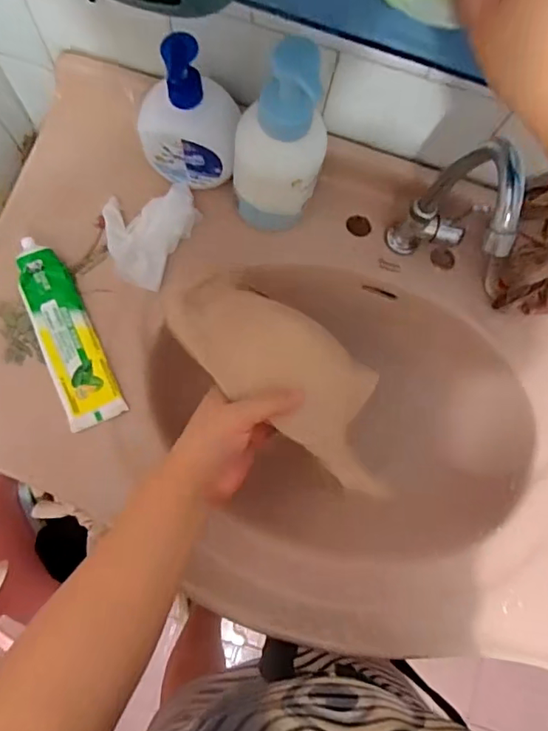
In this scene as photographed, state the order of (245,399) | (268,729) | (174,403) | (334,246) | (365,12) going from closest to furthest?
(365,12) → (268,729) → (245,399) → (174,403) → (334,246)

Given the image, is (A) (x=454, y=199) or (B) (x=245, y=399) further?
(A) (x=454, y=199)

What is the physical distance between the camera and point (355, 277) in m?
0.565

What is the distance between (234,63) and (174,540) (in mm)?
425

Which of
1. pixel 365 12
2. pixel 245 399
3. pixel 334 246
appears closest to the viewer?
pixel 365 12

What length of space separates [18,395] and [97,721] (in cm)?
30.6

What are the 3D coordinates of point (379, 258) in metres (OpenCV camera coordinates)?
(0.110, -0.113, 0.560)

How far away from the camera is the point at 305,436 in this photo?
0.401 metres

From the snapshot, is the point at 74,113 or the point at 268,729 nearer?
the point at 268,729

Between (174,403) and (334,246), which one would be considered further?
(334,246)

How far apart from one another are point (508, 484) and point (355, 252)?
0.282 meters

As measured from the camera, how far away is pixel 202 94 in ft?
1.516

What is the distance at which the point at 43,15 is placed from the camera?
505 millimetres

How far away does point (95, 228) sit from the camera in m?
0.549

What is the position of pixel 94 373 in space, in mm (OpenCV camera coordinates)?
(-176, 8, 500)

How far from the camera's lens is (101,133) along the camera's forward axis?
0.542 meters

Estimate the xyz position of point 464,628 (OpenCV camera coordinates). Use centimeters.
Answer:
(17.8, 24.7, 49.8)

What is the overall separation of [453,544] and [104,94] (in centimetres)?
58.1

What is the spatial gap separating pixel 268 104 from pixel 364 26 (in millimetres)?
151

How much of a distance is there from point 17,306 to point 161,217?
17.3 cm

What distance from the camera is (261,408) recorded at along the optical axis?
393 millimetres

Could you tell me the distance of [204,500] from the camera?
1.248 ft

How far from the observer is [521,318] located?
1.773ft
